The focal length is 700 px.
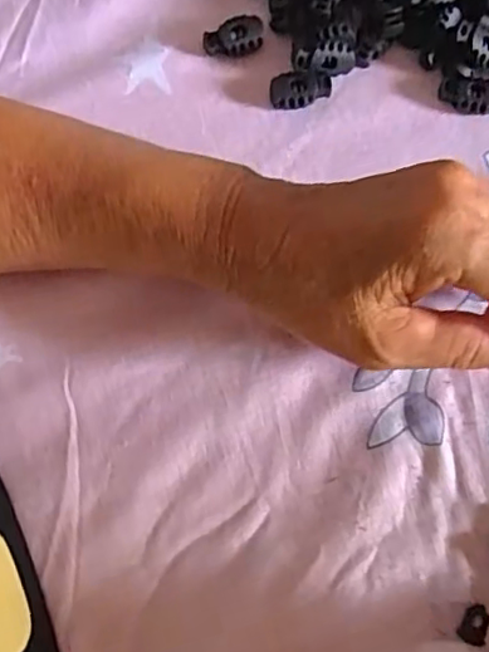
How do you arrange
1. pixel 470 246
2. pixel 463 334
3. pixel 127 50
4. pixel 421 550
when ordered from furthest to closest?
1. pixel 127 50
2. pixel 421 550
3. pixel 463 334
4. pixel 470 246

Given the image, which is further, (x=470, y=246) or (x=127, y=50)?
(x=127, y=50)

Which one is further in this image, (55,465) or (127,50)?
(127,50)

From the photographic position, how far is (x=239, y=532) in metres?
0.29

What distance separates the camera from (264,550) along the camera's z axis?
0.930 ft

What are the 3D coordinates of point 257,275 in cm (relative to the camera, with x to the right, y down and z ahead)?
(0.5, -1.8, 26.1)

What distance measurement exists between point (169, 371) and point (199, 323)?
2.5 centimetres

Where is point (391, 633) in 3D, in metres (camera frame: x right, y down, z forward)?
(0.060, 0.125, 0.274)

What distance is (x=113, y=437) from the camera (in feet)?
0.98

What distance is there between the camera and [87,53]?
34.7 centimetres

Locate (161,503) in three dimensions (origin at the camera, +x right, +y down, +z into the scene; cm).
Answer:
(-3.5, 7.5, 29.3)

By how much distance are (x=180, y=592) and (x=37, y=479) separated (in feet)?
0.25

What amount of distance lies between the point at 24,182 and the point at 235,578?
17.6 cm

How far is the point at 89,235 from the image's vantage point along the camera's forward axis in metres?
0.27

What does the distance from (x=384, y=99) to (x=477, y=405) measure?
0.497ft

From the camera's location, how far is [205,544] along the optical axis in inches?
11.32

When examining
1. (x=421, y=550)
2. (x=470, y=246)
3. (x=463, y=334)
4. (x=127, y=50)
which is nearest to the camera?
(x=470, y=246)

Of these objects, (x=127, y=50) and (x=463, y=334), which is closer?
(x=463, y=334)

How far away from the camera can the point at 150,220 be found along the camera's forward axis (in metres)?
0.27

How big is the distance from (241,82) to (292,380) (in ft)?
0.48

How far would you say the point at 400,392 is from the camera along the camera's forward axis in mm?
301

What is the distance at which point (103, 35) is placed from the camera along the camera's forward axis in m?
0.35

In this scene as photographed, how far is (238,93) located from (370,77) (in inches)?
2.50
